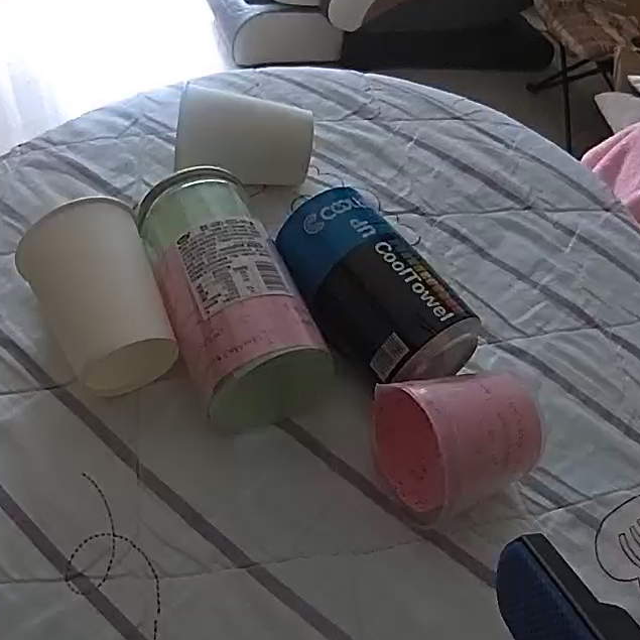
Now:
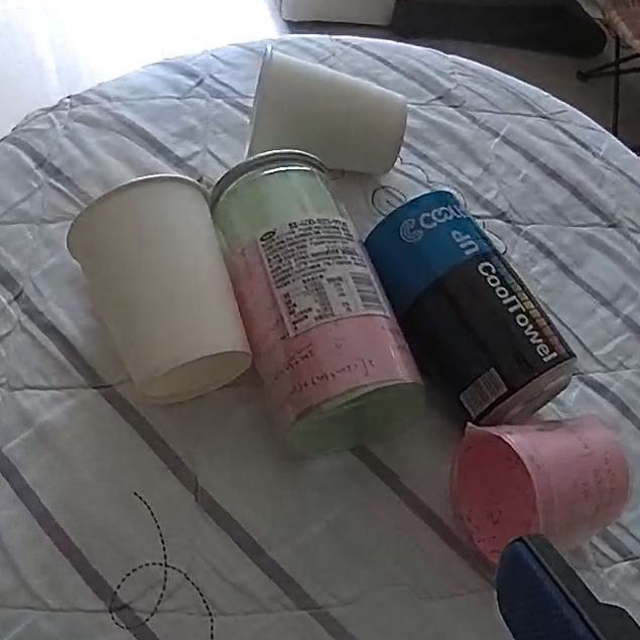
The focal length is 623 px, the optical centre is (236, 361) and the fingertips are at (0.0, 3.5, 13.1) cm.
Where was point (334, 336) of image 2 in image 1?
[240, 314]
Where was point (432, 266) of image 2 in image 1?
[335, 251]
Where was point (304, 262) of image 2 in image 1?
[214, 257]
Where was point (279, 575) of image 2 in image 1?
[217, 539]
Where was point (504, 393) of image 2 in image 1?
[407, 353]
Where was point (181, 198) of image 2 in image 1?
[108, 215]
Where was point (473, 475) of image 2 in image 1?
[389, 433]
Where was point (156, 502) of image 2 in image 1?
[103, 481]
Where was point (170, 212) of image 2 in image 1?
[98, 227]
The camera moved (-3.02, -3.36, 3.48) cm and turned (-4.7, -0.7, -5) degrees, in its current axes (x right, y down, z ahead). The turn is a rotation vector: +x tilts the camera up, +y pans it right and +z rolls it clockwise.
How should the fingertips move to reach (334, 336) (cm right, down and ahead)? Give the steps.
Match in image 1: (240, 314)
Lens distortion: small
Corrected for the turn = (240, 314) rotated by (4.7, 0.7, 5) degrees = (254, 263)
Shift in x = 254 - 334 = -80 px
Pixels from centre = 254 - 236 = 18 px
Depth = (focal length · move right - pixels from centre · move ahead) / shift = (623 · (-3.02) - 18 · 3.48) / (-80) = (-1881.46 - 62.64) / (-80) = -1944.1 / (-80) = 24.3 cm
Right of the camera = (x - centre x) · depth / focal length = (334 - 236) · 24.3 / 623 = 3.8 cm
Down from the camera = (y - centre y) · depth / focal length = (336 - 361) · 24.3 / 623 = -1.0 cm
From the fingertips = (right, down, depth) - fingertips = (3.8, -1.0, 24.3) - (0.0, 3.5, 13.1) = (3.8, -4.5, 11.2) cm
If I closed now, would that point be between the fingertips? no
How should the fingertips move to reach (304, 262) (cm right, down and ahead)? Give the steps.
Match in image 1: (214, 257)
Lens distortion: small
Corrected for the turn = (214, 257) rotated by (4.7, 0.7, 5) degrees = (233, 202)
Shift in x = 233 - 304 = -71 px
Pixels from centre = 233 - 236 = -3 px
Depth = (focal length · move right - pixels from centre · move ahead) / shift = (623 · (-3.02) - (-3) · 3.48) / (-71) = (-1881.46 - (-10.44)) / (-71) = -1871.02 / (-71) = 26.4 cm
Right of the camera = (x - centre x) · depth / focal length = (304 - 236) · 26.4 / 623 = 2.9 cm
Down from the camera = (y - centre y) · depth / focal length = (262 - 361) · 26.4 / 623 = -4.2 cm
From the fingertips = (right, down, depth) - fingertips = (2.9, -4.2, 26.4) - (0.0, 3.5, 13.1) = (2.9, -7.7, 13.3) cm
If I closed now, would that point be between the fingertips? no
